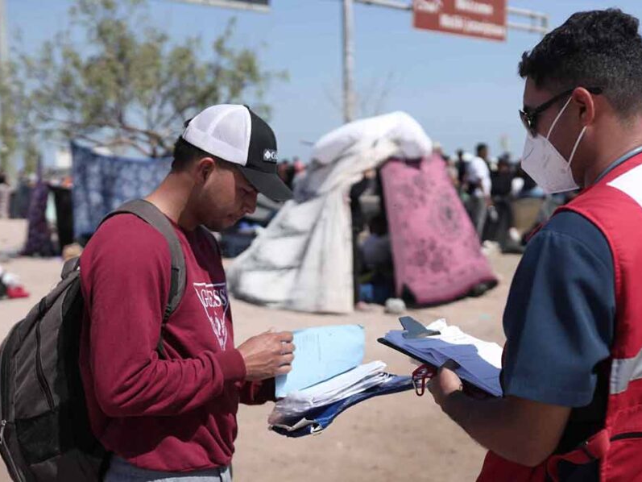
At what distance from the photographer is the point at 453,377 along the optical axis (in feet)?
5.20

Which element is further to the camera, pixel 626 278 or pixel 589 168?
pixel 589 168

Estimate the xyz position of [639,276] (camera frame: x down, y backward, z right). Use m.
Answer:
(0.06, -1.26, 0.57)

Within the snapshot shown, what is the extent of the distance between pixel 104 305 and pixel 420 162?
8.01m

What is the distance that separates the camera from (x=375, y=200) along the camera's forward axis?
51.1 feet

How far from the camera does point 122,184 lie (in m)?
12.2

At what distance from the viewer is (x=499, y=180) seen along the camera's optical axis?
1528cm

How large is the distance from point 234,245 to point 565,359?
11754mm

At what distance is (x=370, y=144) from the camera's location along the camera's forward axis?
8.95m

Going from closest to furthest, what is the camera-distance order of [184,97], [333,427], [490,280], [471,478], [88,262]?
[88,262] < [471,478] < [333,427] < [490,280] < [184,97]

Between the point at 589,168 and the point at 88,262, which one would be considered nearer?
the point at 589,168

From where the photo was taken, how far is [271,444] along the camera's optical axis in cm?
478

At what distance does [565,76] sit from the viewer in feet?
4.73

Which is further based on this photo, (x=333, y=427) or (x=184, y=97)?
(x=184, y=97)

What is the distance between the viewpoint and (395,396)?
577 centimetres

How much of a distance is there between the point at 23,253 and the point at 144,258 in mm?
13869

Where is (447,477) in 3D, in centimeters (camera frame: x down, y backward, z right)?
(141, -424, 76)

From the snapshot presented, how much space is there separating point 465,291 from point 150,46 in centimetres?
701

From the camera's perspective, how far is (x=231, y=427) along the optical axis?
2.05 m

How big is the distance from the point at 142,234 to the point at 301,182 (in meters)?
7.72

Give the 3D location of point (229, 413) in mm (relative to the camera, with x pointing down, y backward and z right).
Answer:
(493, -2043, -259)

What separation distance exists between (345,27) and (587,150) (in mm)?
17053

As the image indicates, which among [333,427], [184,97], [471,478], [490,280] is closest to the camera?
[471,478]
